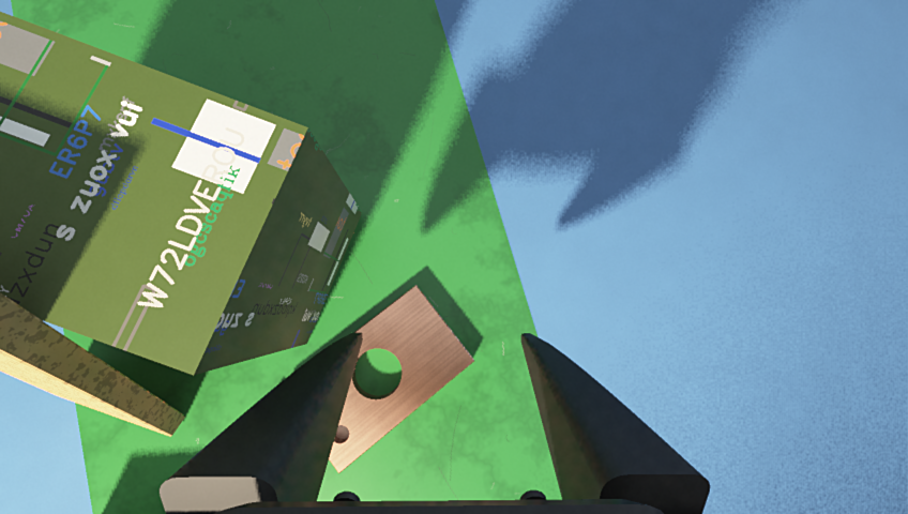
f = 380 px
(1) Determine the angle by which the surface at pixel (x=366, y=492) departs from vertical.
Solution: Approx. 90 deg.
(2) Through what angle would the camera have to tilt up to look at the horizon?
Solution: Approx. 81 deg.
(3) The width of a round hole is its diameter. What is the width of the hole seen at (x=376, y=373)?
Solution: Approx. 0.9 inches.
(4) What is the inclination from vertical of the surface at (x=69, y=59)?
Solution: Approx. 90 deg.
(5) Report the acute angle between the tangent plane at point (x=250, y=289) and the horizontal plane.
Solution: Approx. 90 deg.
